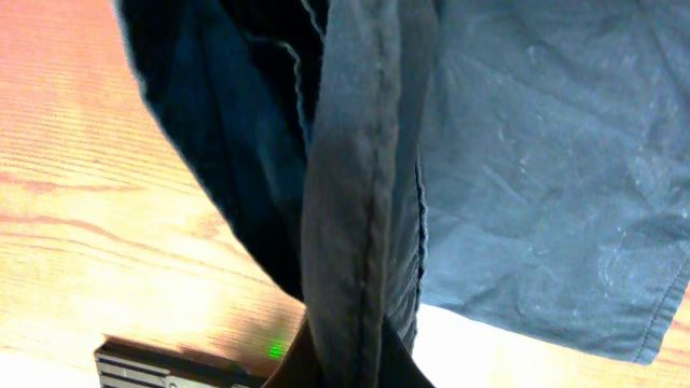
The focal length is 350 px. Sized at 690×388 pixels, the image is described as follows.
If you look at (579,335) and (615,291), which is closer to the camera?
(615,291)

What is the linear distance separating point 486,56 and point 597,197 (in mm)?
135

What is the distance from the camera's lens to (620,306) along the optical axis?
10.92 inches

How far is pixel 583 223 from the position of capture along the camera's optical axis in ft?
0.878

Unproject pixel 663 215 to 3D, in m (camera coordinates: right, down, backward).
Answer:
(0.231, 0.015, -0.253)

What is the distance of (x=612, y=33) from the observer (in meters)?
0.230

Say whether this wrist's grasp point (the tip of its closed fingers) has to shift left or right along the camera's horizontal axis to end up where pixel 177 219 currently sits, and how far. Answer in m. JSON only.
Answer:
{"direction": "left", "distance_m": 0.171}

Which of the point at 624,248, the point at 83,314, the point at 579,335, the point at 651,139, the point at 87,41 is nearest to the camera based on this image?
the point at 651,139

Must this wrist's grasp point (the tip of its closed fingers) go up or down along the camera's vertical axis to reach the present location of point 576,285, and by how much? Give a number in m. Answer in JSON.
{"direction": "down", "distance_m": 0.039}

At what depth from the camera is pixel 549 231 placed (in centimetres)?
27.5

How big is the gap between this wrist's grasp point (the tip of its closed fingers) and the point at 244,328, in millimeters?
323

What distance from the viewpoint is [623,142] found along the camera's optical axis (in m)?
0.246

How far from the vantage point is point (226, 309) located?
374 millimetres

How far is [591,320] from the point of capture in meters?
0.287

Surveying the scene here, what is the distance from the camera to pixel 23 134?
0.362 metres

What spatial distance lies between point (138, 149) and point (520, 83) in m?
0.342

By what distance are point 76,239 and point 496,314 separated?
0.448 meters

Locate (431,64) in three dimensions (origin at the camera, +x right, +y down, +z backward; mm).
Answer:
(61, -95, -255)

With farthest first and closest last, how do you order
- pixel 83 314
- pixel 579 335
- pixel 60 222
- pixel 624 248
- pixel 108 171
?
pixel 83 314 > pixel 60 222 > pixel 108 171 > pixel 579 335 > pixel 624 248

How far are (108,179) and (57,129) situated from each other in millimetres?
70

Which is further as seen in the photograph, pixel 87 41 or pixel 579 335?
pixel 87 41

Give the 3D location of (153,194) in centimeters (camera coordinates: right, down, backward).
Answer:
(-19.5, 0.0, -35.1)

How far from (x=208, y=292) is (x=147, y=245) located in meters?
0.083

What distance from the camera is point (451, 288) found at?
1.016 feet

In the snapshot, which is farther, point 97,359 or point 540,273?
point 97,359

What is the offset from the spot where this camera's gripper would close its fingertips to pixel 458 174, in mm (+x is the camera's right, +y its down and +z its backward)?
(90, -50, -186)
